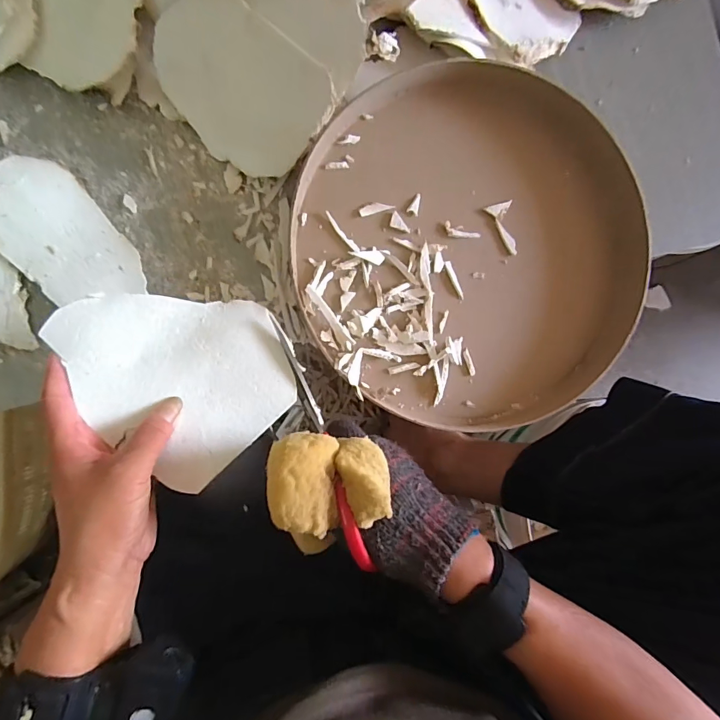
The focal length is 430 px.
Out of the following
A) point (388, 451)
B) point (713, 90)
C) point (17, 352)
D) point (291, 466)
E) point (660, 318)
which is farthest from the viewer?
point (660, 318)

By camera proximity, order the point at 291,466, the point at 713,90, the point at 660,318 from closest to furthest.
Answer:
1. the point at 291,466
2. the point at 713,90
3. the point at 660,318

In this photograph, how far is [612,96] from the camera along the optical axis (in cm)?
42.5

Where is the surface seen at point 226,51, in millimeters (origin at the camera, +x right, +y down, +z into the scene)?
(-102, -236, 332)

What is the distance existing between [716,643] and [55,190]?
2.021 feet

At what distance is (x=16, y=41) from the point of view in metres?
0.353

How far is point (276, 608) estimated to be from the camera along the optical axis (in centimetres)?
36.3

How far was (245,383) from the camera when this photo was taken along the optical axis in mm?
316

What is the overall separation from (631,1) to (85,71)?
0.473 m

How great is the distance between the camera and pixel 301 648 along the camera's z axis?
33.9 cm

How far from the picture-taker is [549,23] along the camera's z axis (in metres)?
0.397

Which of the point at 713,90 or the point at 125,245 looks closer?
the point at 125,245

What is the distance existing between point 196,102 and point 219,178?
6.0cm

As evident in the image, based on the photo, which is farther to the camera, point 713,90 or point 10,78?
point 713,90

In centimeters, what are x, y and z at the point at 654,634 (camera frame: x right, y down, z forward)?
(22.3, 20.8, 32.9)

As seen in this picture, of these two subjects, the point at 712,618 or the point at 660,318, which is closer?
the point at 712,618

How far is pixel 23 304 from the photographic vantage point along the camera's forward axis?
0.364m

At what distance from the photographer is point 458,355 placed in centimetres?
39.3

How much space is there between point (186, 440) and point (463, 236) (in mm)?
289

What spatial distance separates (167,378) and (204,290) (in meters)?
0.100

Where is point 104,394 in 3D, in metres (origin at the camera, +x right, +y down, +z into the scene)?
(-0.175, 0.023, 0.297)

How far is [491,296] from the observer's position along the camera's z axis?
40.4 cm

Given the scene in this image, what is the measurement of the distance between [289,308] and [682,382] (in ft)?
3.142
